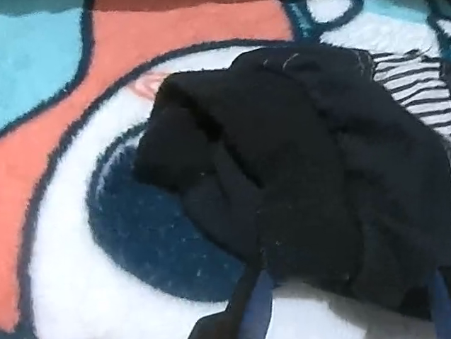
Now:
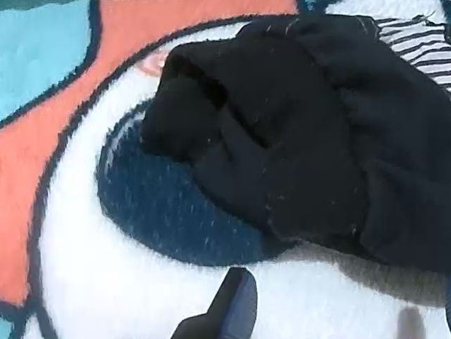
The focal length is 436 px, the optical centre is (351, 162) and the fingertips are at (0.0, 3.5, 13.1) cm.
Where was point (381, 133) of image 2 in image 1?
[376, 182]
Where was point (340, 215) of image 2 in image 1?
[333, 262]
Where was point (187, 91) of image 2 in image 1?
[181, 121]
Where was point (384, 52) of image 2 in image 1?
[382, 95]
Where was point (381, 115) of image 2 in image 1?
[377, 163]
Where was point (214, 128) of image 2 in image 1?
[208, 162]
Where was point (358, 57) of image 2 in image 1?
[356, 100]
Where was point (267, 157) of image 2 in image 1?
[261, 197]
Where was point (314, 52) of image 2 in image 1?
[312, 93]
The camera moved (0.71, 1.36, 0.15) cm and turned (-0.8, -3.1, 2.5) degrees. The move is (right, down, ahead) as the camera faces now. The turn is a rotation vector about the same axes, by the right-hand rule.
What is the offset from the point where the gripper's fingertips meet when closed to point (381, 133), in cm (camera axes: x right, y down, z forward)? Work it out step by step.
Match in image 1: (376, 182)
Lens distortion: small
Corrected for the turn = (376, 182) rotated by (0.8, 3.1, -2.5) degrees = (400, 174)
Shift in y = 174 - 133 = 41 px
Pixels from centre = 174 - 162 = 12 px
Depth = (focal length * move down - pixels from centre * move ahead) / shift = (436 * 1.36 - 12 * 0.15) / 41 = (592.96 - 1.8) / 41 = 591.16 / 41 = 14.4 cm
Right of the camera = (x - centre x) * depth / focal length = (381 - 351) * 14.4 / 436 = 1.0 cm
Down from the camera = (y - centre y) * depth / focal length = (133 - 162) * 14.4 / 436 = -1.0 cm
Offset = (right, down, depth) - fingertips = (1.0, -1.0, 14.4) - (0.0, 3.5, 13.1) = (1.0, -4.5, 1.3) cm
Would closing now pinch that exact spot? no
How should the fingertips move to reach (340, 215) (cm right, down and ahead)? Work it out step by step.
Match in image 1: (333, 262)
Lens distortion: small
Corrected for the turn = (333, 262) rotated by (0.8, 3.1, -2.5) degrees = (361, 256)
Shift in y = 256 - 215 = 41 px
Pixels from centre = 256 - 162 = 94 px
Depth = (focal length * move down - pixels from centre * move ahead) / shift = (436 * 1.36 - 94 * 0.15) / 41 = (592.96 - 14.1) / 41 = 578.86 / 41 = 14.1 cm
Right of the camera = (x - centre x) * depth / focal length = (340 - 351) * 14.1 / 436 = -0.4 cm
Down from the camera = (y - centre y) * depth / focal length = (215 - 162) * 14.1 / 436 = 1.7 cm
Offset = (right, down, depth) - fingertips = (-0.4, 1.7, 14.1) - (0.0, 3.5, 13.1) = (-0.4, -1.8, 1.0) cm
Would closing now pinch that exact spot? maybe
